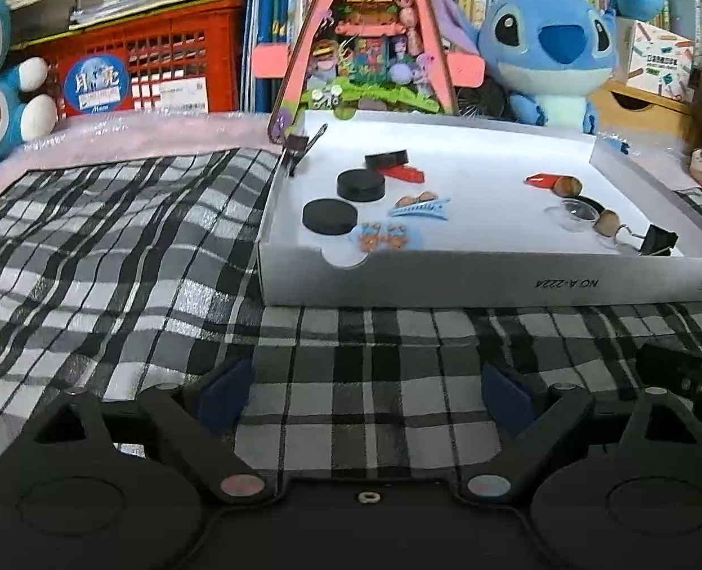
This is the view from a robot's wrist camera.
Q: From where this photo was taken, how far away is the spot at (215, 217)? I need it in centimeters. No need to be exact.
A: 23 centimeters
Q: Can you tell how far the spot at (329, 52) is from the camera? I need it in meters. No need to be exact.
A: 0.34 meters
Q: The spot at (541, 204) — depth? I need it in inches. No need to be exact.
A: 11 inches
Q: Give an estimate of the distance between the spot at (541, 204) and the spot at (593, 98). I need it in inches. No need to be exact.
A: 10 inches
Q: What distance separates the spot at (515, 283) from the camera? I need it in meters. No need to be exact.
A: 0.18 meters
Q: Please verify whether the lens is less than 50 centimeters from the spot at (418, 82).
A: yep
